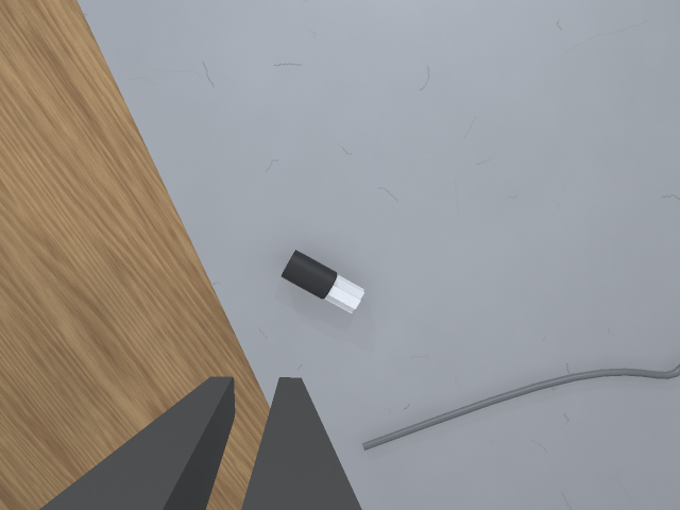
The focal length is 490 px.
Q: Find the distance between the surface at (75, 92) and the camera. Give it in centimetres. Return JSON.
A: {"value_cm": 21.7}
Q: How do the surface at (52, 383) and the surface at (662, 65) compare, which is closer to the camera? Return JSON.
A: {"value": "surface at (662, 65)"}
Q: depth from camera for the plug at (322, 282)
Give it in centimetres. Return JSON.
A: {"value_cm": 22.1}
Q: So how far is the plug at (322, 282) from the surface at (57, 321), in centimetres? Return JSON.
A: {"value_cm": 13.3}
